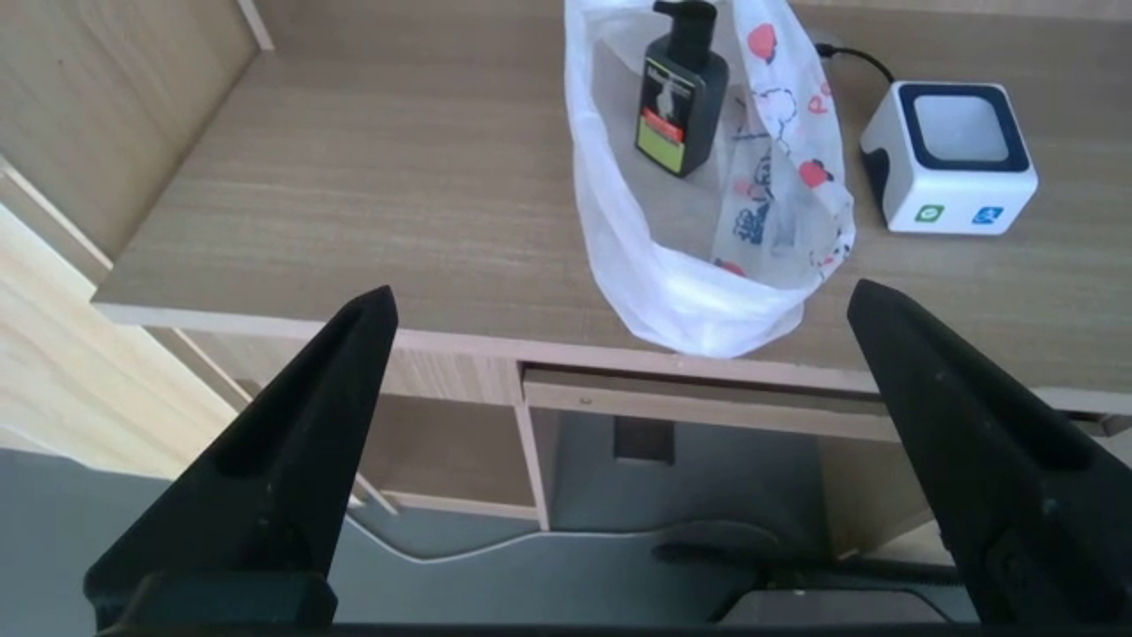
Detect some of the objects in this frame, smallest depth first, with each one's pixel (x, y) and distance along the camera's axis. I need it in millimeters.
1. black pump bottle: [685, 84], 443 mm
2. white plastic bag: [724, 259], 459 mm

